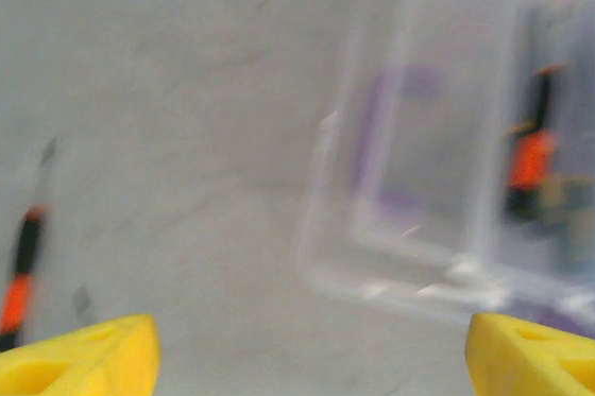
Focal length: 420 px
1. As the camera sees it, are both 'the gripper isn't right of the lid at (442, 169)' and 'the lid at (442, 169) isn't left of the gripper' true?
yes
2. Measuring distance in pixels from the image's bottom edge, which of the loose screwdriver at (20, 274) or the lid at (442, 169) is farther?
the lid
3. If the gripper pulled the loose screwdriver at (20, 274) sideways toward itself, which way would the loose screwdriver at (20, 274) slide, right or left, from the camera's view?
right
4. Does a push to the left in the image carry the lid at (442, 169) toward or away from the loose screwdriver at (20, 274)?
toward
5. If rows were numbered upward starting from the bottom edge, which of the lid at (442, 169) or the loose screwdriver at (20, 274) would be in a higher-numbered row?
the lid
